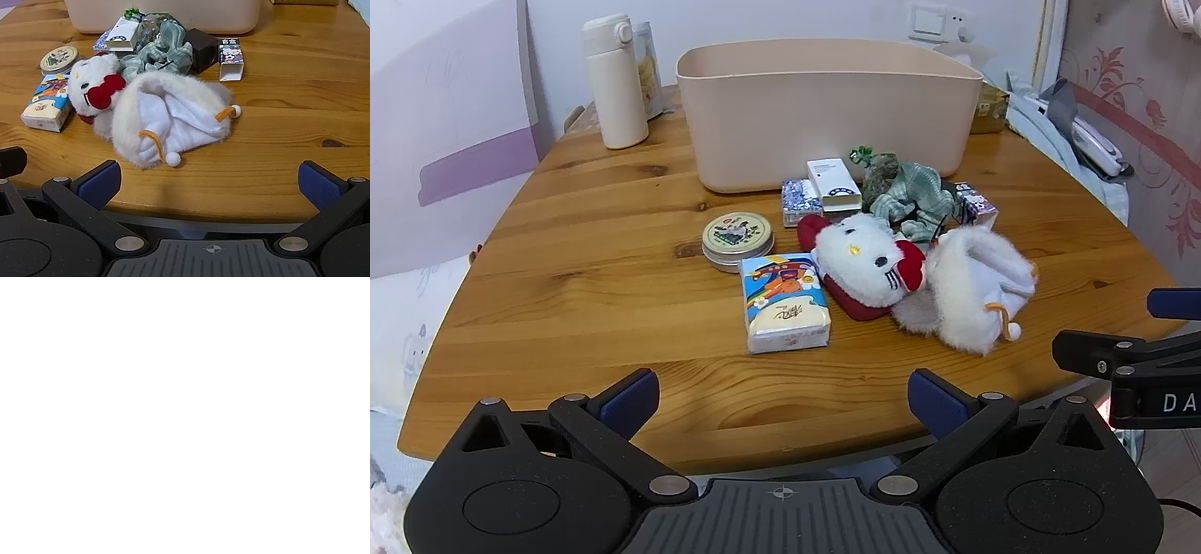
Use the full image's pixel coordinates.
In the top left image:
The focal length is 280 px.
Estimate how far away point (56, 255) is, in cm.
4.7
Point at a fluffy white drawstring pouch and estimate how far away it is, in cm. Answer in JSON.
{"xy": [175, 115], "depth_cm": 22.1}
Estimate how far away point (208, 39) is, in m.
0.303
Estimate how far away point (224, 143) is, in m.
0.237
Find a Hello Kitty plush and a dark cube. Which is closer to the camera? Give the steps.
Hello Kitty plush: at (93, 85), depth ≈ 22.4 cm
Dark cube: at (203, 54), depth ≈ 29.8 cm
Comparison: 22.4 < 29.8
Answer: Hello Kitty plush
